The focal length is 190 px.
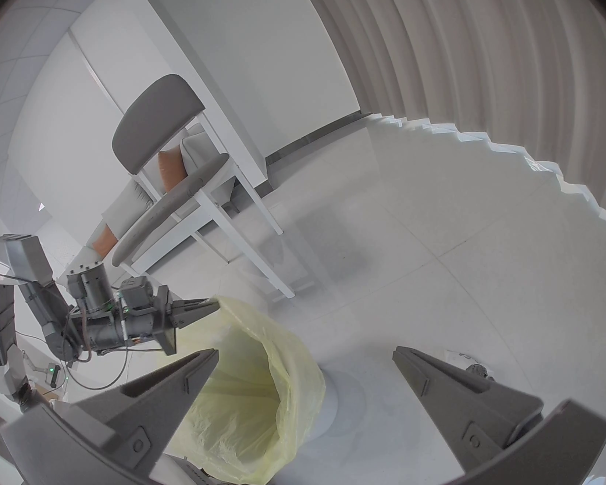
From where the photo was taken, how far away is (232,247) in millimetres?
1049

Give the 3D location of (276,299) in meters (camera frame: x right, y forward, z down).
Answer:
(-0.092, 0.632, 0.193)

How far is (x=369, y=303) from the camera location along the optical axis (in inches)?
18.55

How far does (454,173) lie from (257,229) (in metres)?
1.00

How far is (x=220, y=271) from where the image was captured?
928mm

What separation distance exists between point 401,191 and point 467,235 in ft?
1.09

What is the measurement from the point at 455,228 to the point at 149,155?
1.08 metres

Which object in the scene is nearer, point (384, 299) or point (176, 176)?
point (384, 299)

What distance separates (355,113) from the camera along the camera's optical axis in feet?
5.73

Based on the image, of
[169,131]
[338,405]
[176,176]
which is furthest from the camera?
[176,176]

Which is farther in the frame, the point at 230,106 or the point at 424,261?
the point at 230,106

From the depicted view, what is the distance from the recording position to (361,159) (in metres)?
1.09

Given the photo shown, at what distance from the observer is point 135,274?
0.44 meters

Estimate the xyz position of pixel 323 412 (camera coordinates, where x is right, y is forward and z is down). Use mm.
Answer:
(38, 266, 303)

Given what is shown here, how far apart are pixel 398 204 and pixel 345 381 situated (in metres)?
0.62

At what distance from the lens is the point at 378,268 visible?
53.4 cm

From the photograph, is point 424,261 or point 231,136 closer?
point 424,261

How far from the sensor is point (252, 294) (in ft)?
2.30

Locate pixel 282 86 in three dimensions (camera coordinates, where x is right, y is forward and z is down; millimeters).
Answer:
(-186, 1488, -1437)

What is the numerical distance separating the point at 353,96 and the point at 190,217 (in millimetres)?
2030

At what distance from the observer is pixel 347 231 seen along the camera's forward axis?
27.82 inches

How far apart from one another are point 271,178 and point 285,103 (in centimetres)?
77.2

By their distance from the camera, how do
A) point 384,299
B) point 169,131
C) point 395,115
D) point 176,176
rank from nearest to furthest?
point 384,299, point 169,131, point 176,176, point 395,115
